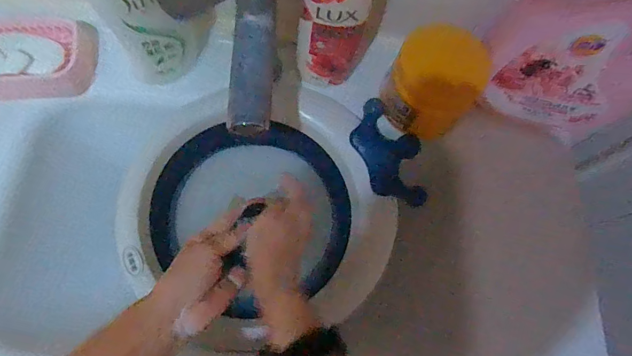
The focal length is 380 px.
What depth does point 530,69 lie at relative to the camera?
407mm

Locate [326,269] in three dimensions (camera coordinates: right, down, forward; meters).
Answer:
(0.013, 0.112, 0.458)

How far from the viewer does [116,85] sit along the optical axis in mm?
462

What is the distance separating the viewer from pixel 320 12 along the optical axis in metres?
0.371

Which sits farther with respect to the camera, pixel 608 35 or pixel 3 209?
pixel 3 209

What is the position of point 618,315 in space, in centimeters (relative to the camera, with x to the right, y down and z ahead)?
(46.9, 21.4, 58.6)

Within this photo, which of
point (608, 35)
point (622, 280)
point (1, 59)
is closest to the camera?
point (608, 35)

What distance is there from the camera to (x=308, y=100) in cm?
47.1

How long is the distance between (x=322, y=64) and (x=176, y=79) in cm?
17.6

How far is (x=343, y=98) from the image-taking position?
47.0 centimetres

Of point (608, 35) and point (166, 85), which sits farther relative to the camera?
point (166, 85)

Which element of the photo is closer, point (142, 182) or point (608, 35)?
point (608, 35)

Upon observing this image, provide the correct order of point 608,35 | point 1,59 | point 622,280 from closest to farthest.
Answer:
1. point 608,35
2. point 1,59
3. point 622,280

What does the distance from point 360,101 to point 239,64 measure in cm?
15.5

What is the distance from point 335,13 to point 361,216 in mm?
228

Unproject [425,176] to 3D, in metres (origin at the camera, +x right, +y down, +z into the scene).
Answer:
(0.148, -0.002, 0.513)

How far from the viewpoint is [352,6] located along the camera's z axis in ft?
1.195

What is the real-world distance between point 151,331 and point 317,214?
0.242 metres

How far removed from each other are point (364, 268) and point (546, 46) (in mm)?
298

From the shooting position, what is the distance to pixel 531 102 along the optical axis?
443 mm

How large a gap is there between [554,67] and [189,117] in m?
0.406

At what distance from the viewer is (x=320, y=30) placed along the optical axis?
0.399 meters

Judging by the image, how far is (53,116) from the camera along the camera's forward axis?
17.58 inches
